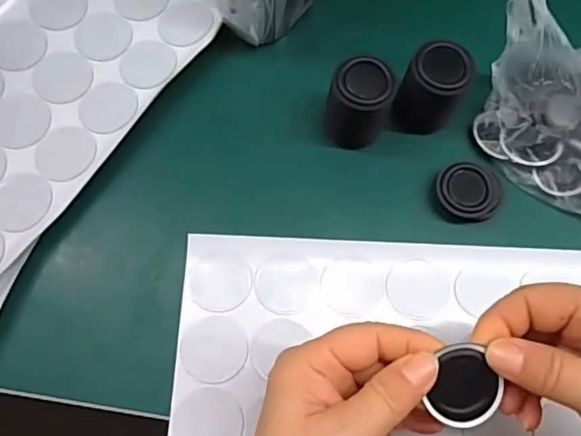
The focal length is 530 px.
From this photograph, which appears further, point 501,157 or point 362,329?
point 501,157

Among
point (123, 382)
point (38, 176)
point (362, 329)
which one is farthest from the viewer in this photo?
point (38, 176)

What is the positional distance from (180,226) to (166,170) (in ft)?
0.123

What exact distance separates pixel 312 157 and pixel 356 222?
55 millimetres

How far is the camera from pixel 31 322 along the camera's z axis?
12.46 inches

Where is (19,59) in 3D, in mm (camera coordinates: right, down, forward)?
(-186, -109, 370)

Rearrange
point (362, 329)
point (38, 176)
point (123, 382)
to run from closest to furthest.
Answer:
1. point (362, 329)
2. point (123, 382)
3. point (38, 176)

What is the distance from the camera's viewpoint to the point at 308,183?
37.3cm

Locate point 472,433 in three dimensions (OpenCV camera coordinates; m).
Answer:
(0.106, 0.125, 0.307)

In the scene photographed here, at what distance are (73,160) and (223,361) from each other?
160 millimetres

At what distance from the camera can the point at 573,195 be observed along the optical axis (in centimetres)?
34.7

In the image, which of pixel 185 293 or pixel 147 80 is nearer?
pixel 185 293

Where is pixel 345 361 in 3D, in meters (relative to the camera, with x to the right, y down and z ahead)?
(0.026, 0.066, 0.245)

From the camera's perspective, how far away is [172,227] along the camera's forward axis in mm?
341

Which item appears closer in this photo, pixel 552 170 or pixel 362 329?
pixel 362 329

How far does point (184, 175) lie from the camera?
13.74 inches

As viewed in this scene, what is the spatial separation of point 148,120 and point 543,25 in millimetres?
244

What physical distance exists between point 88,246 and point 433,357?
8.59 inches

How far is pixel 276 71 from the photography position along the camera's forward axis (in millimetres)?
381

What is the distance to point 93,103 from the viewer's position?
362 millimetres

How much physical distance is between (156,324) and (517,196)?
249 mm

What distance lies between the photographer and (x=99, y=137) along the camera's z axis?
1.150 feet

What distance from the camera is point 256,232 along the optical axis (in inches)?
14.25
